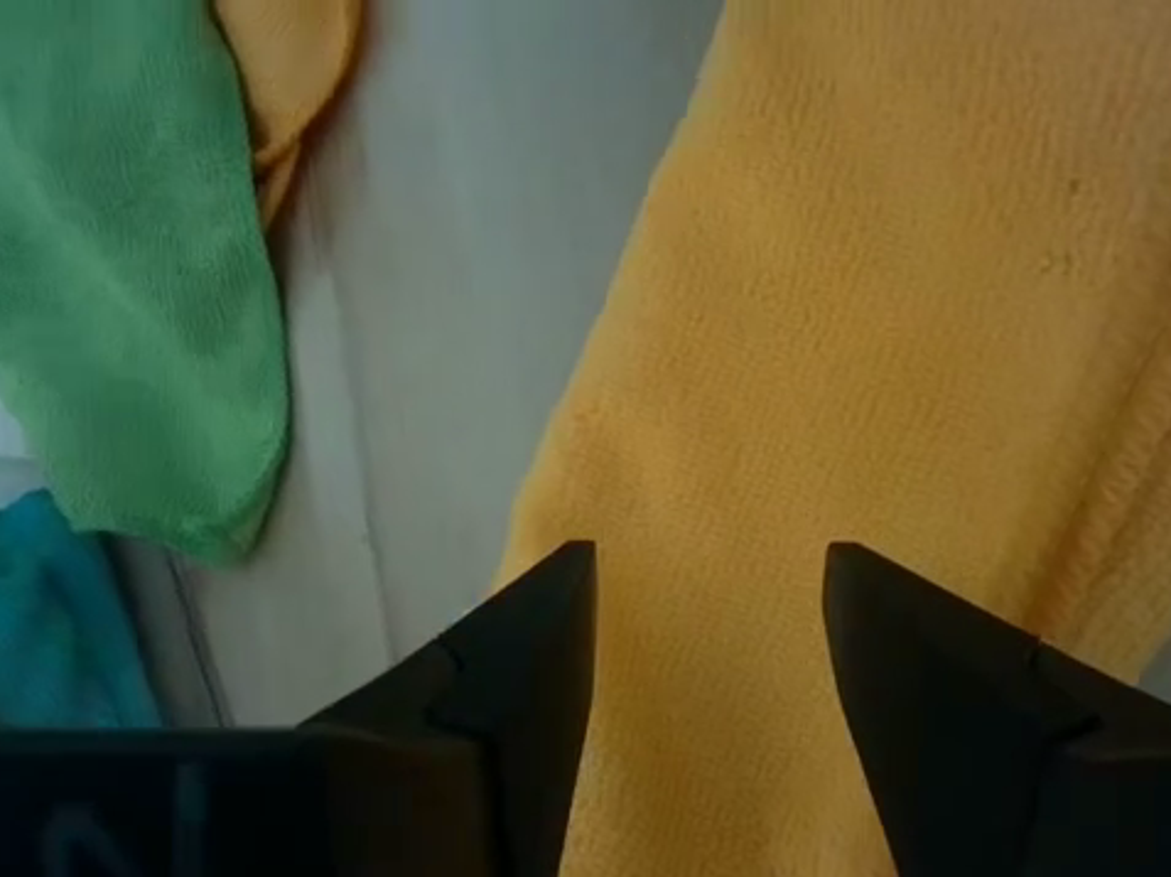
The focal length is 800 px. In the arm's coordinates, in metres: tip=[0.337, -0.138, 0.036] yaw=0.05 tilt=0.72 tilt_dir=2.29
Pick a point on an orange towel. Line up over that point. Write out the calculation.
Orange towel: pixel (290, 38)
Spot straight below the gripper: (783, 590)
Gap right in the image ≈ -0.129 m
Gap up in the image ≈ 0.145 m
Image right, in the arm's axes = (cos(yaw), sin(yaw)) = (cos(0.05), sin(0.05)) = (0.999, 0.050)
Image up, in the arm's axes = (-sin(yaw), cos(yaw)) = (-0.050, 0.999)
Move = gap right · image right + gap up · image up = -0.129 · (0.999, 0.050) + 0.145 · (-0.050, 0.999) = (-0.136, 0.138) m
New position = tip + move = (0.337, -0.138) + (-0.136, 0.138) = (0.201, 0.000) m
Distance to move = √((-0.136)² + 0.138²) = 0.194 m
Already lined up (within 0.02 m)? 0.194 ≥ 0.02, so no
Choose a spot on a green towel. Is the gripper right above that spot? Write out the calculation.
Green towel: pixel (84, 138)
Spot straight below the gripper: (783, 590)
Gap right in the image ≈ -0.177 m
Gap up in the image ≈ 0.117 m
Image right, in the arm's axes = (cos(yaw), sin(yaw)) = (cos(0.05), sin(0.05)) = (0.999, 0.050)
Image up, in the arm's axes = (-sin(yaw), cos(yaw)) = (-0.050, 0.999)
Move = gap right · image right + gap up · image up = -0.177 · (0.999, 0.050) + 0.117 · (-0.050, 0.999) = (-0.183, 0.108) m
New position = tip + move = (0.337, -0.138) + (-0.183, 0.108) = (0.154, -0.030) m
Distance to move = √((-0.183)² + 0.108²) = 0.212 m
Lined up (within 0.02 m)? 0.212 ≥ 0.02, so no
